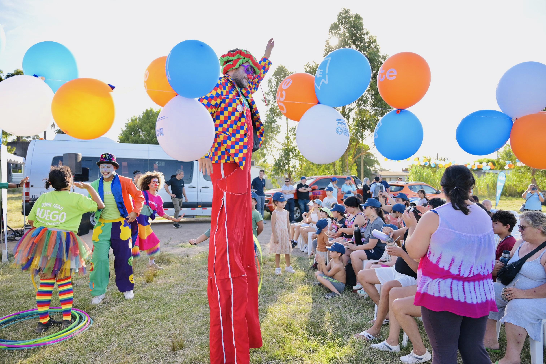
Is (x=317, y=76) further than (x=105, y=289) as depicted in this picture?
No

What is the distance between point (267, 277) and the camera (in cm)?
529

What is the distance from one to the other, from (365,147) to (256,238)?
16.7 meters

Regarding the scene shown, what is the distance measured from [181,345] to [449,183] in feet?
8.63

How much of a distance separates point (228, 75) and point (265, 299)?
9.68ft

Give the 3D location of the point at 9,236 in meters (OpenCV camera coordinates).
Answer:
(-6.29, 1.30, 7.96)

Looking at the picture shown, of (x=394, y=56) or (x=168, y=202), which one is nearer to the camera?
(x=394, y=56)

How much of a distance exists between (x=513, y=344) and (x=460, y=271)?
1284 millimetres

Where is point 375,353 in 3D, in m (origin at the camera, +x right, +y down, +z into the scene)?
(0.91, 1.52, 2.97)

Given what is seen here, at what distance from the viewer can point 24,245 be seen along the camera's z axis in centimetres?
335

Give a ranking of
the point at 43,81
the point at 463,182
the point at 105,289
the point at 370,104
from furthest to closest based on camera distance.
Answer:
the point at 370,104 > the point at 105,289 > the point at 43,81 > the point at 463,182

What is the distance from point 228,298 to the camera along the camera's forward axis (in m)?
2.27

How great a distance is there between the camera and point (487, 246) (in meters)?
2.01

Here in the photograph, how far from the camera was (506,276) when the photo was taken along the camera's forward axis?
112 inches

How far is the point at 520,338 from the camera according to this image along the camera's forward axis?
265cm

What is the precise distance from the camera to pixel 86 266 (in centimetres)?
509

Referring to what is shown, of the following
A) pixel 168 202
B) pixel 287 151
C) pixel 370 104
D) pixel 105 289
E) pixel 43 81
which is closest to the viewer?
pixel 43 81

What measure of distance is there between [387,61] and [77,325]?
4.21 m

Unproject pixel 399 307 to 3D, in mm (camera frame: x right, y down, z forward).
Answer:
(1052, 1044, 2781)

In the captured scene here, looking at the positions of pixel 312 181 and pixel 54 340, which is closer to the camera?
pixel 54 340

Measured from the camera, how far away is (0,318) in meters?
3.53

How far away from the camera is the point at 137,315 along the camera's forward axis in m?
3.77

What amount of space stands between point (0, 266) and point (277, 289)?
4.75 m
